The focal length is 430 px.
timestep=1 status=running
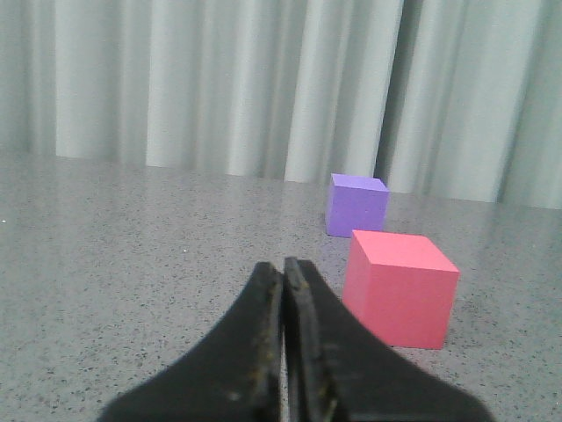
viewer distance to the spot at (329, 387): 6.3 centimeters.
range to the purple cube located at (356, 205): 48.1 centimeters.
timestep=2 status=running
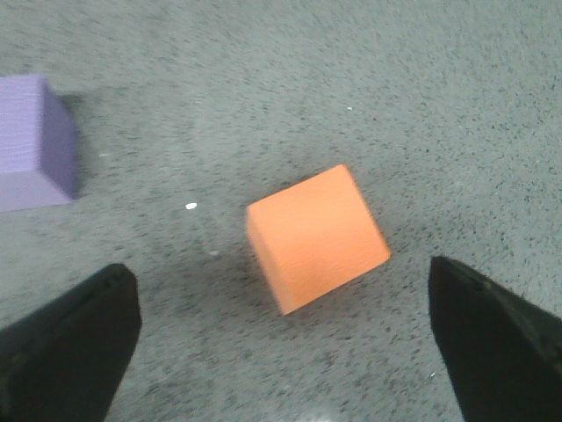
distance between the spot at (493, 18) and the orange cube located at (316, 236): 27.3 centimeters.
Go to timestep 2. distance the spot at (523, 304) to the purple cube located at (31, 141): 23.9 centimeters.
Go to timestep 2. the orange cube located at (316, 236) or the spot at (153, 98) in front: The orange cube located at (316, 236).
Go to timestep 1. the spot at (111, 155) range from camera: 75.1 centimeters.
